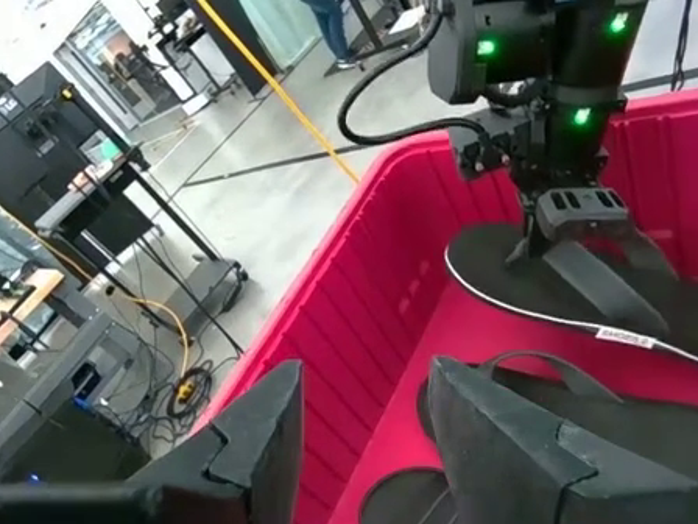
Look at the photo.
sideways + vertical offset from gripper axis to the black thong flip-flop at (687, 437)
In centimetres, please. -> Right: 29.0 cm, then down: 19.8 cm.
What depth does the camera see the black thong flip-flop at (687, 437) at, in centimetres? -> 40.3 cm.
